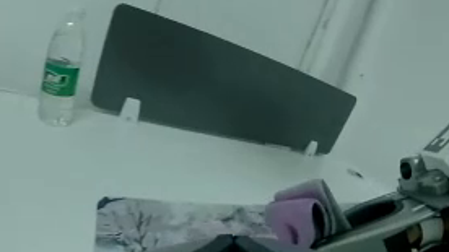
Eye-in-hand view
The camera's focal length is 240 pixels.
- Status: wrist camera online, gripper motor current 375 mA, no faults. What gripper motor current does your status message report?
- 375 mA
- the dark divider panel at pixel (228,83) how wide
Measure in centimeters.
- 24.2 cm.
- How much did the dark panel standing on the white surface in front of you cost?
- I can't tell its price.
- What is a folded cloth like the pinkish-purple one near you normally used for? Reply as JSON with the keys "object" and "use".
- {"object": "cloth", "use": "wiping and drying surfaces"}
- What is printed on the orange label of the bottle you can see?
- The bottle's label is green, not orange, and its print is too blurry to read.
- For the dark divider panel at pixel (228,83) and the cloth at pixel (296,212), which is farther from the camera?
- The dark divider panel.
